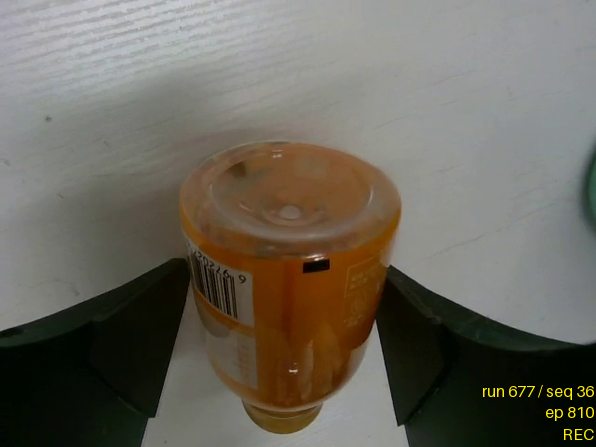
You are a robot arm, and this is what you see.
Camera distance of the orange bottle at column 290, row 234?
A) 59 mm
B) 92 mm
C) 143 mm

B)

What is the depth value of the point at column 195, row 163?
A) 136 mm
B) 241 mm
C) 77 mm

A)

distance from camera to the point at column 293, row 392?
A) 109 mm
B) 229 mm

A)

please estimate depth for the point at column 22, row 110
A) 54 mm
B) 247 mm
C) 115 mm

C)

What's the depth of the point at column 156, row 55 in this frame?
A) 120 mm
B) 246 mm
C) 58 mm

A)

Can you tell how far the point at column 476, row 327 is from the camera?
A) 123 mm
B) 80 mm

B)

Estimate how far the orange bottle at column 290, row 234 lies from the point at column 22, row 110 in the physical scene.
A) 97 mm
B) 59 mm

A)

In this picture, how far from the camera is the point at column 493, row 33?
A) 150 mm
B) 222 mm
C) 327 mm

A)

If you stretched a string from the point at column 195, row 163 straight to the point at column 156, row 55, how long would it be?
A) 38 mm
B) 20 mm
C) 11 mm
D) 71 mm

A)

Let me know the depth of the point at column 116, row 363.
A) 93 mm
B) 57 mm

A)

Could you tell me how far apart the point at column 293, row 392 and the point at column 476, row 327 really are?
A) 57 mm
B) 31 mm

A)

